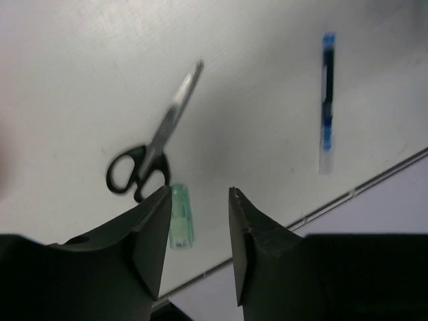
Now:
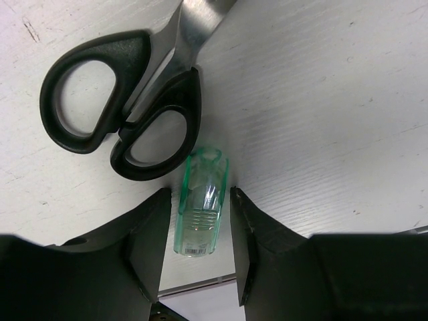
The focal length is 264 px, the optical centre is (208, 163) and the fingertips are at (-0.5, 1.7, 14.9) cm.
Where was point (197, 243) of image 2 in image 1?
[181, 239]
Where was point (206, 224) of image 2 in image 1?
[183, 226]
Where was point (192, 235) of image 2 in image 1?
[177, 233]
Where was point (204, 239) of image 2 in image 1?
[184, 236]
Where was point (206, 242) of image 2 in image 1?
[186, 238]
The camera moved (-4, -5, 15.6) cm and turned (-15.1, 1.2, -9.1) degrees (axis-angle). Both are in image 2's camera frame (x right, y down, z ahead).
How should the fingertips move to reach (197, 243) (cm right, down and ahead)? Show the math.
Match in image 1: (181, 239)
Lens distortion: small
With the camera's turn undone = (181, 239) rotated by (15.1, -1.2, 9.1) degrees = (171, 162)
Disparity in y = 162 - 243 = -81 px
Pixels from centre = 162 - 163 = -1 px
Depth = (focal length * move down - pixels from centre * move ahead) / disparity = (264 * (-5) - (-1) * 15.6) / (-81) = (-1320 - (-15.6)) / (-81) = -1304.4 / (-81) = 16.1 cm
Right of the camera = (x - centre x) * depth / focal length = (197 - 208) * 16.1 / 264 = -0.7 cm
Down from the camera = (y - centre y) * depth / focal length = (243 - 163) * 16.1 / 264 = 4.9 cm
From the fingertips = (right, down, depth) - fingertips = (-0.7, 4.9, 16.1) - (-0.5, 1.7, 14.9) = (-0.2, 3.2, 1.2) cm
Between the fingers? no
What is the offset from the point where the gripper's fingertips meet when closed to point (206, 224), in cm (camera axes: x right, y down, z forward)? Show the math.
Match in image 1: (183, 226)
Lens distortion: small
With the camera's turn undone = (183, 226) rotated by (15.1, -1.2, 9.1) degrees = (174, 151)
Disparity in y = 151 - 224 = -73 px
Pixels from centre = 151 - 163 = -12 px
Depth = (focal length * move down - pixels from centre * move ahead) / disparity = (264 * (-5) - (-12) * 15.6) / (-73) = (-1320 - (-187.2)) / (-73) = -1132.8 / (-73) = 15.5 cm
Right of the camera = (x - centre x) * depth / focal length = (206 - 208) * 15.5 / 264 = -0.1 cm
Down from the camera = (y - centre y) * depth / focal length = (224 - 163) * 15.5 / 264 = 3.6 cm
From the fingertips = (right, down, depth) - fingertips = (-0.1, 3.6, 15.5) - (-0.5, 1.7, 14.9) = (0.4, 1.9, 0.6) cm
Between the fingers? maybe
